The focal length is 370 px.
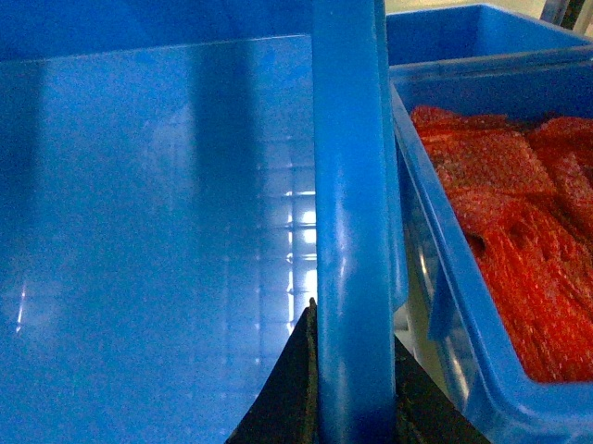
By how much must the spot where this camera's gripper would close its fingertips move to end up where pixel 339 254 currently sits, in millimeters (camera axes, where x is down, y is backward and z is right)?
(-18, 26, -2)

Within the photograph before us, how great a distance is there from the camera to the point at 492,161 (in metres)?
0.479

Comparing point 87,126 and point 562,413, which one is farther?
point 87,126

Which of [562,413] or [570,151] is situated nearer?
[562,413]

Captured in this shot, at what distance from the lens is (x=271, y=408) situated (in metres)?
0.068

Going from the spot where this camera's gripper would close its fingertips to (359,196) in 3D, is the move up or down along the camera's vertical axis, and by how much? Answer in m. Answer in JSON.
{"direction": "up", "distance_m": 0.030}

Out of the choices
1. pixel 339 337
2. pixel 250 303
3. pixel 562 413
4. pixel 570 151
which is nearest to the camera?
pixel 339 337

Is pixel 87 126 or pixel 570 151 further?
pixel 570 151

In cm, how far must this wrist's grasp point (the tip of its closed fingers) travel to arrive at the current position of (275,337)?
14.0

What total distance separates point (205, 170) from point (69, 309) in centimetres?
13.4

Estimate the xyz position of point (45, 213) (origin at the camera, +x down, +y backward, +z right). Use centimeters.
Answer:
(-1.2, -27.3, -19.1)

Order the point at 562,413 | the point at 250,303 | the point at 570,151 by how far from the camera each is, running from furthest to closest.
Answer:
the point at 570,151 → the point at 250,303 → the point at 562,413

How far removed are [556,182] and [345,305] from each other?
478mm

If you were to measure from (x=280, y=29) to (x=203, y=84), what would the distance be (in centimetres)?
7.0

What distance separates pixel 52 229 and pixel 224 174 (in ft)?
0.438

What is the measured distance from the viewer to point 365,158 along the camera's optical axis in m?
0.080

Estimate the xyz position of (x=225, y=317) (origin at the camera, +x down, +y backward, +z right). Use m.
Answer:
(0.057, -0.240, -0.051)

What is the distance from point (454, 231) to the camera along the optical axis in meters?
0.251

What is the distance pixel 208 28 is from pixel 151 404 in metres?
0.262

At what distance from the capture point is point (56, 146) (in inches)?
11.10

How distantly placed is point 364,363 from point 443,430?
1.7cm

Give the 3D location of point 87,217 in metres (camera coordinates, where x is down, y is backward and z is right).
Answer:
(-0.009, -0.268, -0.157)

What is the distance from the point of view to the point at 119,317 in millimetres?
249

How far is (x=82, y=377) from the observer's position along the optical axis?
0.241 metres

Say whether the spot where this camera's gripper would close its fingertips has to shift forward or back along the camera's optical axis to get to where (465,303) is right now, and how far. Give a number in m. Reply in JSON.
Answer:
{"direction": "forward", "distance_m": 0.109}

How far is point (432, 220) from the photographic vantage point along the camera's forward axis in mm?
257

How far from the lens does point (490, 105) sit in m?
0.553
